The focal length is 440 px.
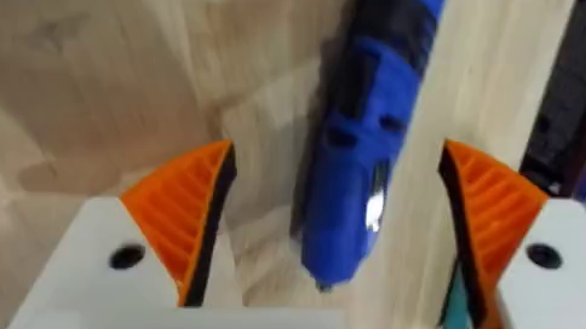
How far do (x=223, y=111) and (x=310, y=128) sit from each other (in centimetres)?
5.3

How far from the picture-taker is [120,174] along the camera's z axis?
181 mm

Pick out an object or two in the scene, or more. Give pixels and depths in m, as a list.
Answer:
- blue screwdriver (373, 110): 0.184 m

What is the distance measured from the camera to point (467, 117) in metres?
0.320

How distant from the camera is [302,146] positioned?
9.12 inches

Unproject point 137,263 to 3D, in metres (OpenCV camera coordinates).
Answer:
(-0.042, 0.027, 0.126)

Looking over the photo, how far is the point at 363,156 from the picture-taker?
19.2 cm

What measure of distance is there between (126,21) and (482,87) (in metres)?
0.250

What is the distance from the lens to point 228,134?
20.0 cm

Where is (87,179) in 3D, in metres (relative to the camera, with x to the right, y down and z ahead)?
(-0.078, 0.005, 0.175)

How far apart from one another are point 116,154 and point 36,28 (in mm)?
54

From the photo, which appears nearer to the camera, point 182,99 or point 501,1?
point 182,99

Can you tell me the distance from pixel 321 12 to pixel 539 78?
0.254 metres

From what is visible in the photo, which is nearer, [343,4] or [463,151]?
[463,151]

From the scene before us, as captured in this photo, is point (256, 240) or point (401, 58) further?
point (256, 240)

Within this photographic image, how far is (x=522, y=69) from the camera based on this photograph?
0.330 metres

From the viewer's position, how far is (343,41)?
0.208 m

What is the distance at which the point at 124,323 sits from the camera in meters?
0.106
